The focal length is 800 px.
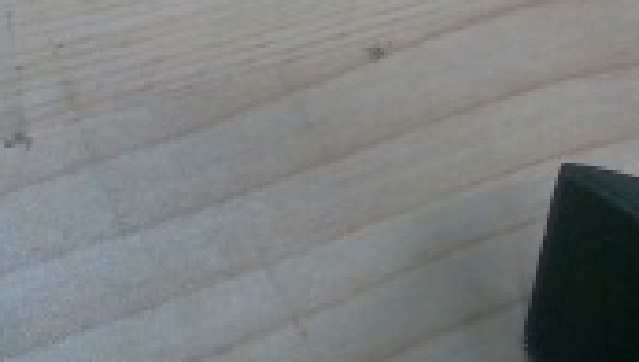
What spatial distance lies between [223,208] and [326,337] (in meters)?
0.02

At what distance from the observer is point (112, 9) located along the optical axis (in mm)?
121

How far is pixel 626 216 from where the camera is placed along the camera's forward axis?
85 mm

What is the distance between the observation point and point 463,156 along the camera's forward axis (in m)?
0.12

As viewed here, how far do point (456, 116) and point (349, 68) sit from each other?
17 mm

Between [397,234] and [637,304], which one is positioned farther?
[397,234]

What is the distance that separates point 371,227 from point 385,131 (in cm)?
1.6

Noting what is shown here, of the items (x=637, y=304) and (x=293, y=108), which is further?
(x=293, y=108)

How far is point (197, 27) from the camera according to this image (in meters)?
0.12

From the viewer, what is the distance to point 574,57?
0.432 feet

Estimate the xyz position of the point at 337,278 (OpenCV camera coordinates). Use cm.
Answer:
(0.2, 1.3, 10.8)

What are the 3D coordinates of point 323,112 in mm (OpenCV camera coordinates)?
(0, -10, 119)

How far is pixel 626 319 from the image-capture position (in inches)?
3.33

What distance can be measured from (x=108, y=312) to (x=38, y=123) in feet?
0.10

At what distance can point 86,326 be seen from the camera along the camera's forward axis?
0.10 m

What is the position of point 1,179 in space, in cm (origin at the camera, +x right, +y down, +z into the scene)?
(-4.4, 0.0, 10.5)

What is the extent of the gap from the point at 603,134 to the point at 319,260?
0.05 m

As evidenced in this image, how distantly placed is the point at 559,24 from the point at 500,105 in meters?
0.02

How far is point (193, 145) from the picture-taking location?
4.43 inches

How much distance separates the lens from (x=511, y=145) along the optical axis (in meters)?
0.12

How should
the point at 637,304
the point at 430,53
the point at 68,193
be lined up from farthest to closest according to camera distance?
the point at 430,53, the point at 68,193, the point at 637,304

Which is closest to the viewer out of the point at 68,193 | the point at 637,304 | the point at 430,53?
the point at 637,304

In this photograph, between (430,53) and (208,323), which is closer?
(208,323)
